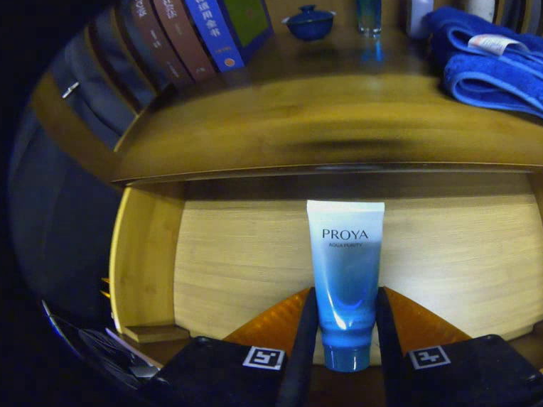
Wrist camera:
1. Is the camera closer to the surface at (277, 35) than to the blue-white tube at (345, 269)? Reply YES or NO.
NO
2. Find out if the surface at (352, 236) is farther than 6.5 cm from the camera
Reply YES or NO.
YES
